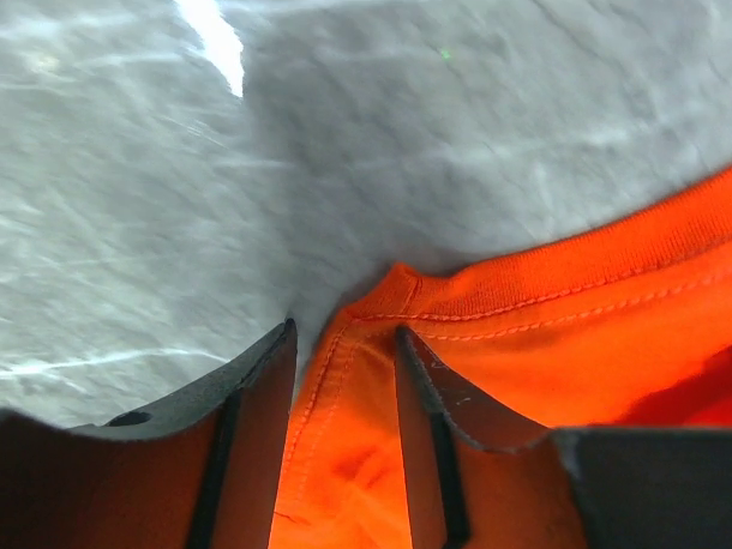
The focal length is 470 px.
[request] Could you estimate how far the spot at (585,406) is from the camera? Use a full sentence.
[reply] The spot at (585,406) has a depth from the camera of 6.5 inches.
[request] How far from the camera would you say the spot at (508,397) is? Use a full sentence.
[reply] Looking through the camera, the spot at (508,397) is about 6.4 inches away.
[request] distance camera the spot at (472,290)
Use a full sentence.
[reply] The spot at (472,290) is at a depth of 5.6 inches.
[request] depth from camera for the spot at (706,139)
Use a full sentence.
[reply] From where the picture was taken, the spot at (706,139) is about 4.8 inches away.
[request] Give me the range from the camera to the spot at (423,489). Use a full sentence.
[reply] Measured from the camera, the spot at (423,489) is 3.1 inches away.
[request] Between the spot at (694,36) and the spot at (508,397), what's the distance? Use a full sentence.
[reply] Going straight from the spot at (694,36) to the spot at (508,397) covers 4.5 inches.
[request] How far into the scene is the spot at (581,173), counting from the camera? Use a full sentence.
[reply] The spot at (581,173) appears at a camera distance of 4.9 inches.
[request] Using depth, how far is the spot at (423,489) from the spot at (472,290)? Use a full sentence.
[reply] The spot at (423,489) and the spot at (472,290) are 2.9 inches apart.
